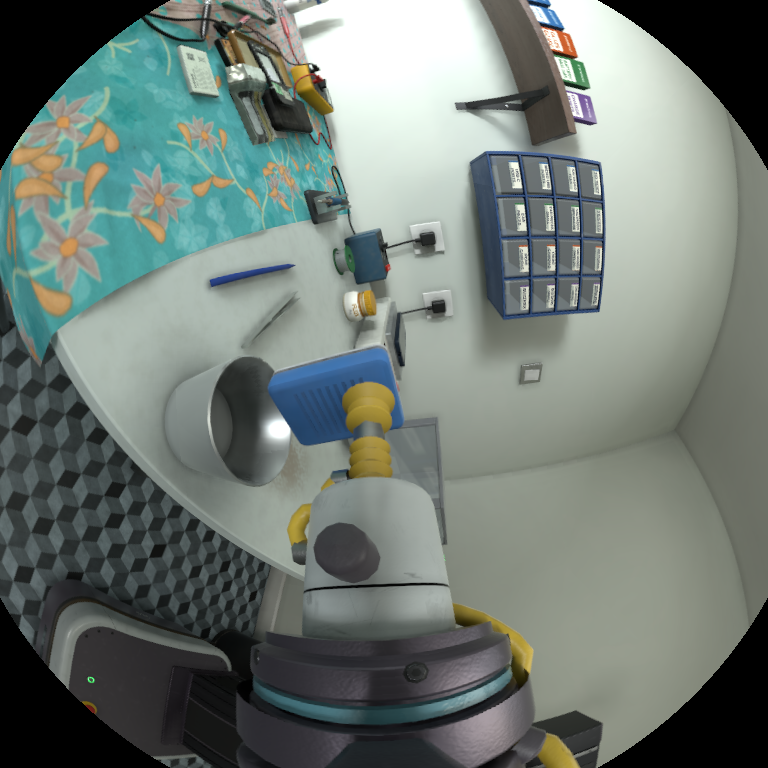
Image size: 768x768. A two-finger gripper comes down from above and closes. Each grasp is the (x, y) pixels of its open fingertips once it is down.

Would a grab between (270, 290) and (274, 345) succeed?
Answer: No

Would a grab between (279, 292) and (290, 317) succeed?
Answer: Yes

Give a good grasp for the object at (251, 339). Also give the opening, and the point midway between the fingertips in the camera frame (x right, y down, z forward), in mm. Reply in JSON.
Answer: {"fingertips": [[265, 303], [277, 330]], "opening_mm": 30, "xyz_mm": [-108, -64, 234]}

